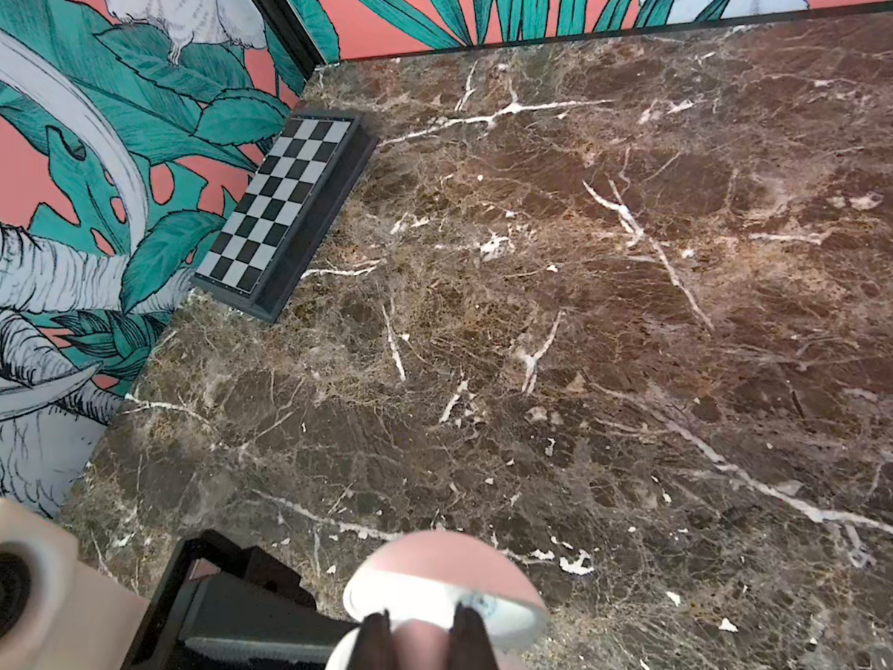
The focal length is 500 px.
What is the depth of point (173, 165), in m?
0.654
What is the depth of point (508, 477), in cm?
37.0
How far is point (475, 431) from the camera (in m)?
0.397
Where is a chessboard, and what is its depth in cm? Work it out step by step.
Location: (279, 222)
Edge pixels: (230, 305), (341, 113)
Span in pixels = √((341 - 230)² + (305 - 113)²) = 222 px
Actual span ≈ 25.0 cm
Depth = focal length · actual span / span in pixels = 500 · 25.0 / 222 = 56.3 cm
